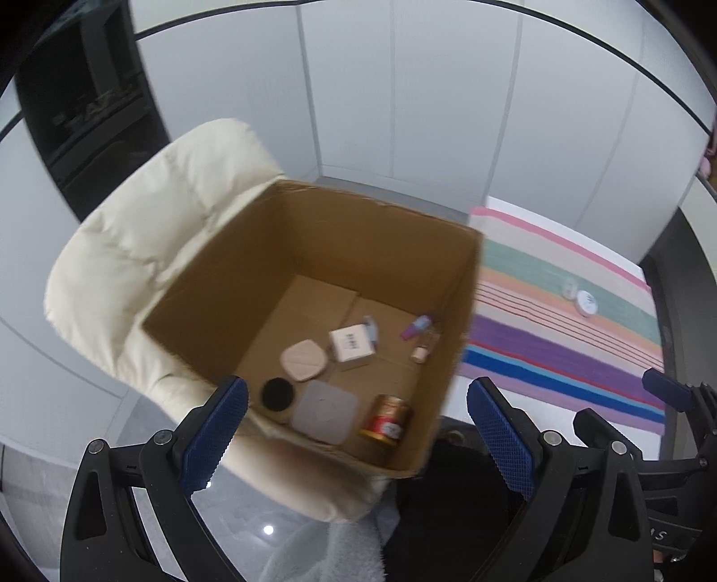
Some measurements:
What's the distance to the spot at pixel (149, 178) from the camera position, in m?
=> 0.331 metres
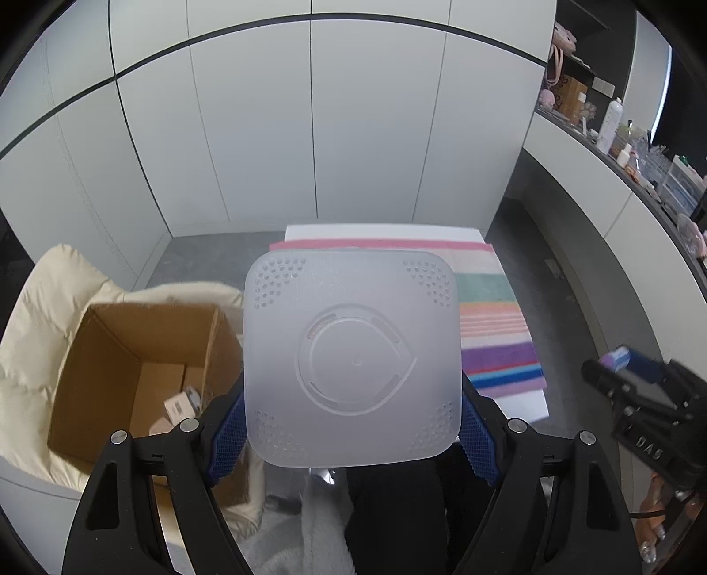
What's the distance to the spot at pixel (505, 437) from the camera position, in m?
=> 0.069 metres
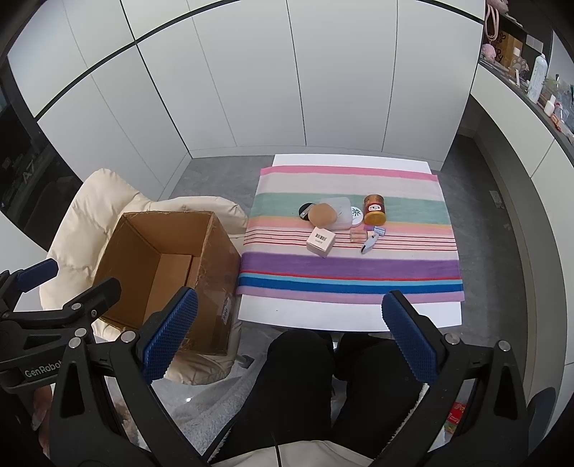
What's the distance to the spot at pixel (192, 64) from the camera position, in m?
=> 0.884 metres
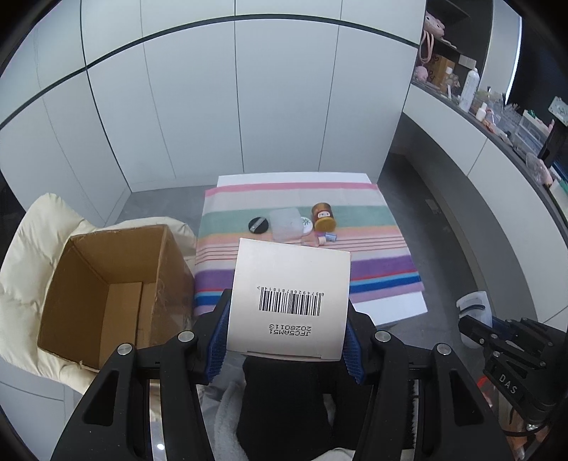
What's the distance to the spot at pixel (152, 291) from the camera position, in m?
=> 0.498 metres
